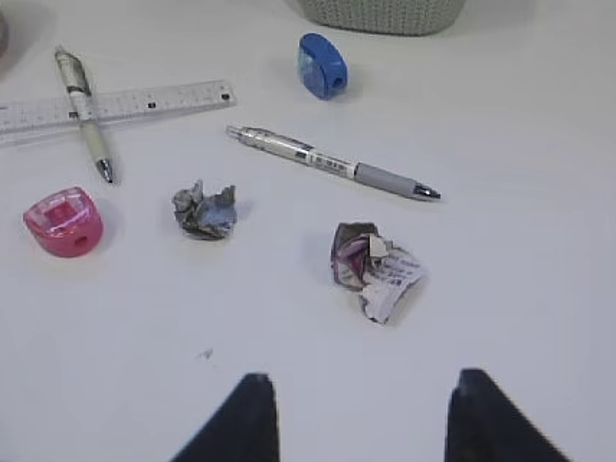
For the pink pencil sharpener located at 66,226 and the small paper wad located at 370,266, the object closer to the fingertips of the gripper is the small paper wad.
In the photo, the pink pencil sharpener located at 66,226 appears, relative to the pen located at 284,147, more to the left.
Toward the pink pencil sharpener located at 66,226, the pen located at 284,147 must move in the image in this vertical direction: down.
